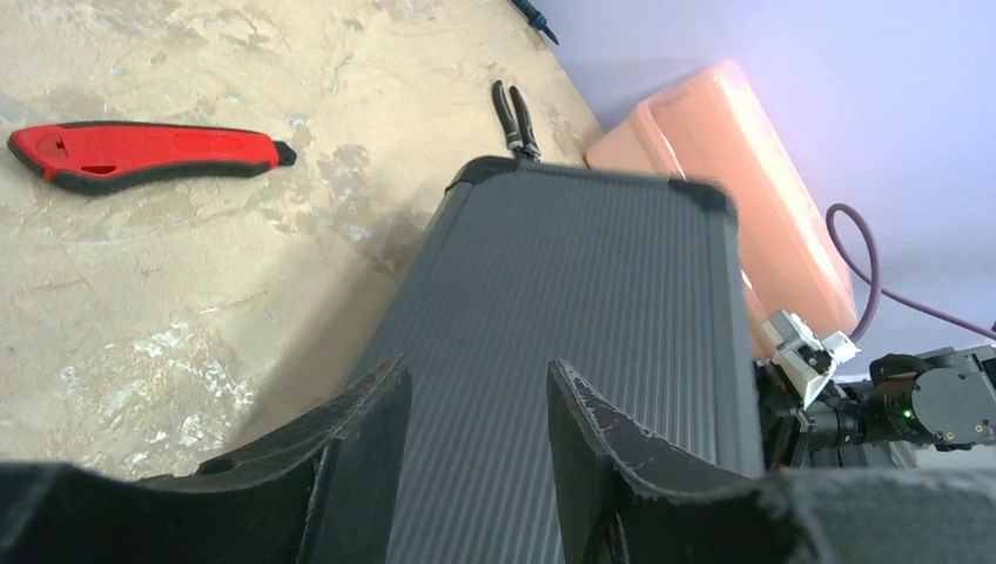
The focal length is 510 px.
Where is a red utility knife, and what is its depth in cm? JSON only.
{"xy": [98, 158], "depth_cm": 27.5}
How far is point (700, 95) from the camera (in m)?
0.637
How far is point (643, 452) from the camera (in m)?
0.080
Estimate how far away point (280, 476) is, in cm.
6.6
